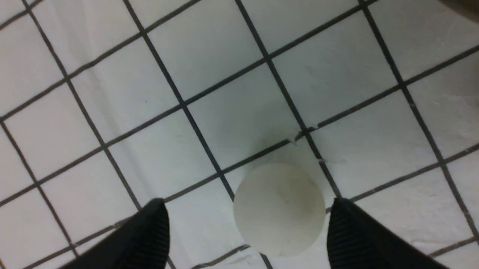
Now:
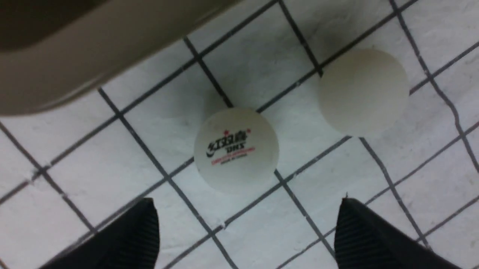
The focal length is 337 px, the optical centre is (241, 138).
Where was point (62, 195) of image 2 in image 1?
[319, 161]
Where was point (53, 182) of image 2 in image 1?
[313, 147]
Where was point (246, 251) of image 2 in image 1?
out of view
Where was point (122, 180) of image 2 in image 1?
[386, 157]
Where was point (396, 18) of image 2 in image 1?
out of view
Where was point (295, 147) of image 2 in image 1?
out of view
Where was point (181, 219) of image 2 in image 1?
[441, 214]
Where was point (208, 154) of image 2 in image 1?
out of view
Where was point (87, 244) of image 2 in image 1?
on the gripper
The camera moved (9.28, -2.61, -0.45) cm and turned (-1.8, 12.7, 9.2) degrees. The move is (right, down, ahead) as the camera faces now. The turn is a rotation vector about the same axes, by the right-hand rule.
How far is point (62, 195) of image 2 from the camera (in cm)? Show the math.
In image 1: (319, 161)
Lens distortion: small
Corrected for the turn = (319, 161) rotated by (1.8, -12.7, -9.2) degrees = (245, 143)
Parallax in x = 245 − 62 = 183 px
Pixels from centre = 245 − 241 = 4 px
Depth = (focal length × move right − pixels from centre × move ahead) ÷ parallax = (337 × 9.28 − 4 × (-0.45)) ÷ 183 = (3127.36 − (-1.8)) ÷ 183 = 3129.16 ÷ 183 = 17.1 cm
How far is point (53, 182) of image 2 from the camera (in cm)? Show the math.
In image 1: (313, 147)
Lens distortion: small
Corrected for the turn = (313, 147) rotated by (1.8, -12.7, -9.2) degrees = (237, 131)
Parallax in x = 237 − 53 = 184 px
Pixels from centre = 237 − 241 = -4 px
Depth = (focal length × move right − pixels from centre × move ahead) ÷ parallax = (337 × 9.28 − (-4) × (-0.45)) ÷ 184 = (3127.36 − 1.8) ÷ 184 = 3125.56 ÷ 184 = 17.0 cm
